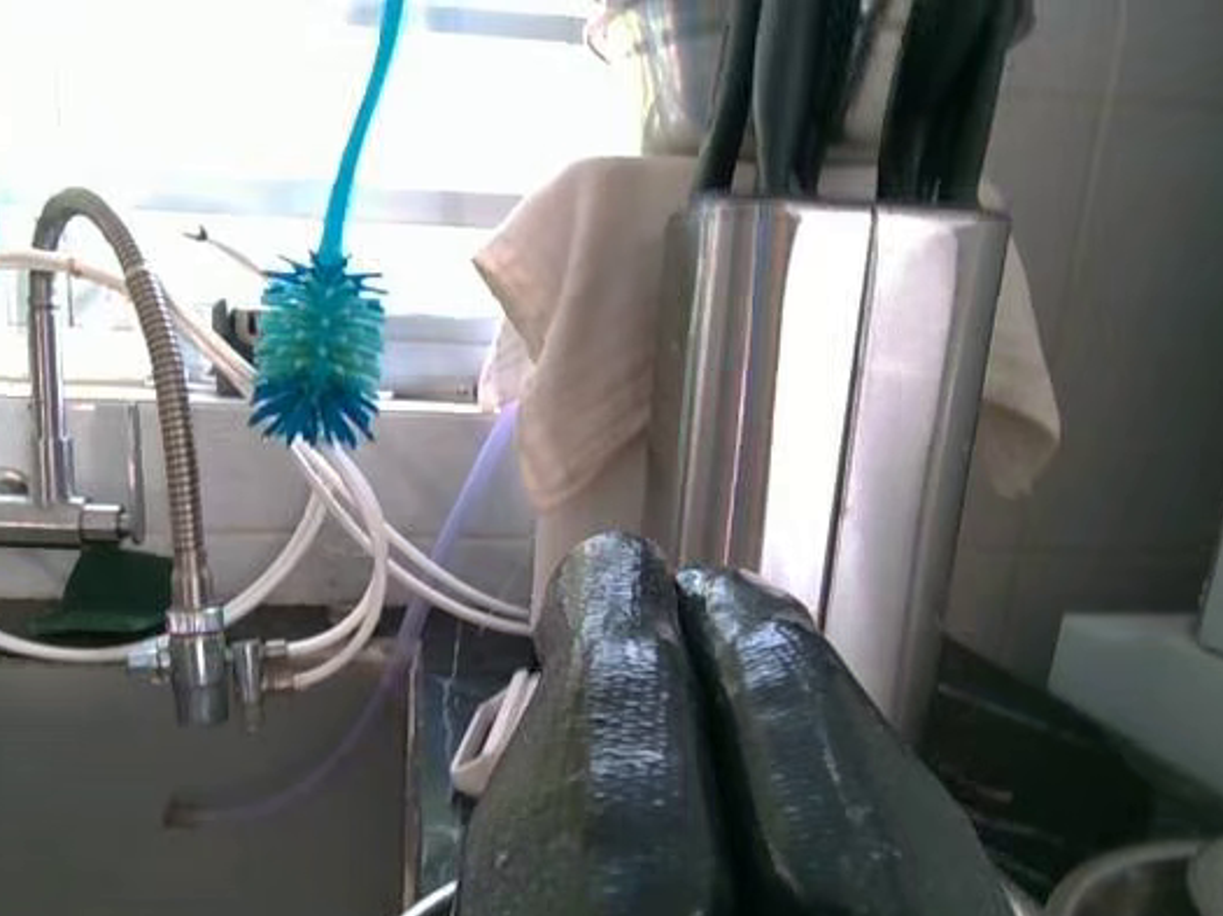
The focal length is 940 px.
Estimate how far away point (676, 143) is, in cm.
45.4
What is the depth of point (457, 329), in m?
0.621
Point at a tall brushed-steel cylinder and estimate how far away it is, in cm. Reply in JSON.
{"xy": [825, 325], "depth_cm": 31.7}
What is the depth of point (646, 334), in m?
0.418
